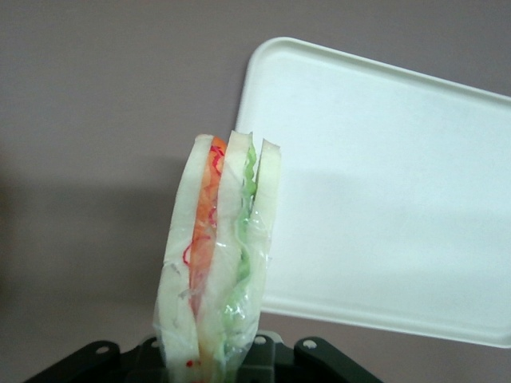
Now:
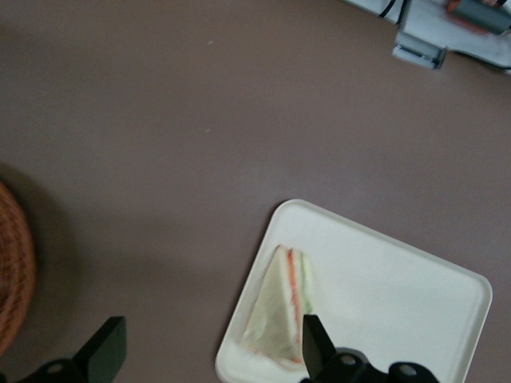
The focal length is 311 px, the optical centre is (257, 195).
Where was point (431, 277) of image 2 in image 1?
[494, 127]
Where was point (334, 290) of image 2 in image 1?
[354, 164]
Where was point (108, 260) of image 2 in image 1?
[33, 167]
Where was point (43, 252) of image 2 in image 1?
out of view
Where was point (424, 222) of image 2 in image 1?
[478, 47]
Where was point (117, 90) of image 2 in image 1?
out of view
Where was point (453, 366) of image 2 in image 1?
out of view
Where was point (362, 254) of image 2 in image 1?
[388, 109]
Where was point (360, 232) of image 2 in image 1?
[381, 77]
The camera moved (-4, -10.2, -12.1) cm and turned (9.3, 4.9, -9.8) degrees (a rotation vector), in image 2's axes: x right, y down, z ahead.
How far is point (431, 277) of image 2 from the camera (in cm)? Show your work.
In image 1: (494, 127)
Lens distortion: small
Corrected for the turn = (494, 127) rotated by (-9.3, -4.9, 9.8) degrees = (455, 217)
Disparity in y = 217 - 277 = -60 px
Pixels from centre = 217 - 195 = 22 px
Depth = (focal length * move down - pixels from centre * move ahead) / disparity = (311 * (-10.2) - 22 * (-12.1)) / (-60) = (-3172.2 - (-266.2)) / (-60) = -2906 / (-60) = 48.4 cm
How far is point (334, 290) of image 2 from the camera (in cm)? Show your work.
In image 1: (354, 164)
Lens distortion: small
Corrected for the turn = (354, 164) rotated by (-9.3, -4.9, 9.8) degrees = (325, 229)
Disparity in y = 229 - 290 = -61 px
Pixels from centre = 229 - 195 = 34 px
Depth = (focal length * move down - pixels from centre * move ahead) / disparity = (311 * (-10.2) - 34 * (-12.1)) / (-61) = (-3172.2 - (-411.4)) / (-61) = -2760.8 / (-61) = 45.3 cm
